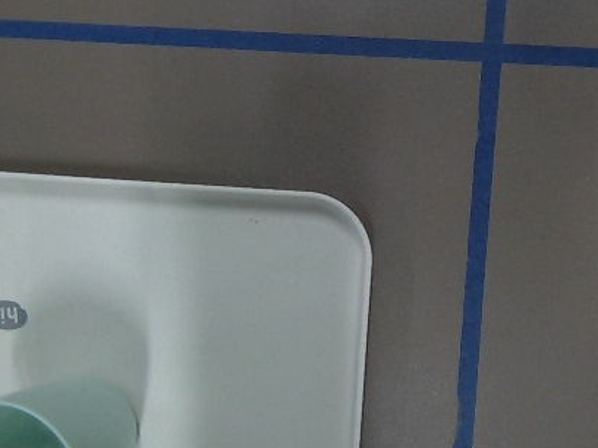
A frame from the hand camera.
Determine whether point (213,369) is located at a distance greater than 200 mm from the camera. Answer: yes
Point (0,236) is how far from the camera? Answer in millimetres. Just the number. Answer: 392
how far away is point (418,415) from the camera in this shot
Answer in millimetres. Just the number. Answer: 361
Guess how far point (393,75) is from the lens. Answer in millimetres. Just the number. Answer: 356
How far away from the viewer does point (521,311) sit? Answer in millimetres. Just the number. Answer: 350
